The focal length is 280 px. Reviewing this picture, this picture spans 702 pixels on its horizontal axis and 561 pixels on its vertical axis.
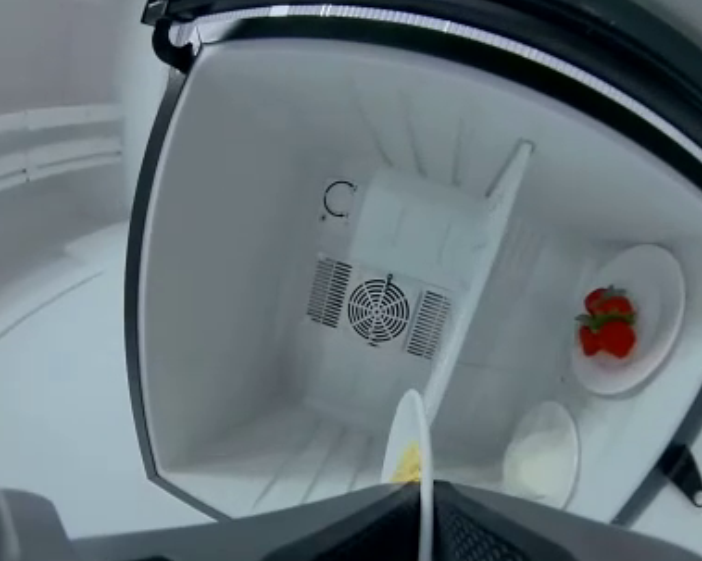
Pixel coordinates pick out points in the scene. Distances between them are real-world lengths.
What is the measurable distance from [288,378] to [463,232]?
12.87 inches

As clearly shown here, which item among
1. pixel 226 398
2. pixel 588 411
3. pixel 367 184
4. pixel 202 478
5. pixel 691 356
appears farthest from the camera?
pixel 367 184

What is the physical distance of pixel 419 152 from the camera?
260 mm

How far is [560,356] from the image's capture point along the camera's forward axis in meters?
0.280

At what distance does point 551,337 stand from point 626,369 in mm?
148

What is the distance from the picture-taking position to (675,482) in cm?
7.9

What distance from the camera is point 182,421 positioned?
260mm

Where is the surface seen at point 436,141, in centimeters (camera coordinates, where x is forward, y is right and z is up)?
(22.0, 6.4, 11.7)

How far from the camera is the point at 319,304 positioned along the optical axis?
39.5cm

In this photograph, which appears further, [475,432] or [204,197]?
[475,432]

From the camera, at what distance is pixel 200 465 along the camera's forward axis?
25.8 centimetres

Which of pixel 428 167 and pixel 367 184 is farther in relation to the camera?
pixel 367 184

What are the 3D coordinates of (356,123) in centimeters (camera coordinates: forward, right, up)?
(24.5, -0.1, 13.8)

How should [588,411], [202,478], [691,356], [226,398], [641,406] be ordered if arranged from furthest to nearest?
[226,398], [202,478], [588,411], [641,406], [691,356]

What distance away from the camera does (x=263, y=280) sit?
35.5 cm

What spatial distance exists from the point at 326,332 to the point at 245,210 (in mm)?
189

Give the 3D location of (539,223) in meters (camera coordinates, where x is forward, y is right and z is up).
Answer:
(0.286, 0.216, 0.079)

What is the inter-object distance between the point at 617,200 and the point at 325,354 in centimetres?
38.1

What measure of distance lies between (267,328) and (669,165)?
43.0cm

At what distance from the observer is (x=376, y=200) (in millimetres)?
362

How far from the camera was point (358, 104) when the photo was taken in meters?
0.207

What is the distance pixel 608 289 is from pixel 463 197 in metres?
0.197
